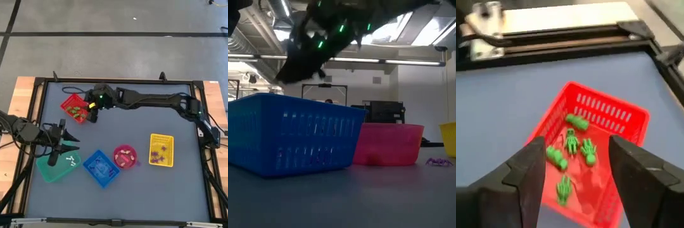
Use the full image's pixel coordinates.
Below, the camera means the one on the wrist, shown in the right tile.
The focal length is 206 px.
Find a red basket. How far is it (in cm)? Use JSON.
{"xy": [608, 117], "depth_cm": 28.5}
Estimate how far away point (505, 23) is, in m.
0.458
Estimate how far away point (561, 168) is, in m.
0.261
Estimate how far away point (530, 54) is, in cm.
37.8
